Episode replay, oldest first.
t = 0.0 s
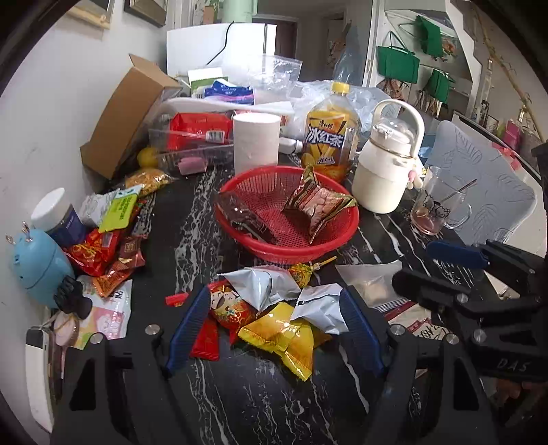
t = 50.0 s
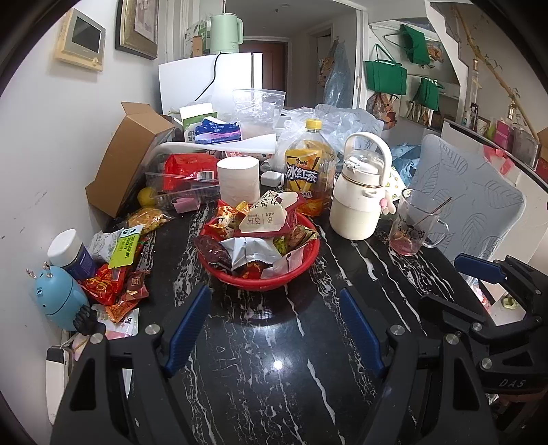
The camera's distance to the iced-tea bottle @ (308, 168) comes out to 15 inches.
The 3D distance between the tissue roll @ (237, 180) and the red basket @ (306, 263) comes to 7 inches.
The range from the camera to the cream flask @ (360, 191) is 12 inches.
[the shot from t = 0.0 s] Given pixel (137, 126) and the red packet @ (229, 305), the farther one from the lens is pixel (137, 126).
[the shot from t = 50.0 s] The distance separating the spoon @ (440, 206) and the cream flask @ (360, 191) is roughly 7 inches.
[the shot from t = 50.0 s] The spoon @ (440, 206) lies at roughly 12 inches from the camera.
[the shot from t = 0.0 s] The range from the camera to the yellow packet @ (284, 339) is 6 inches.
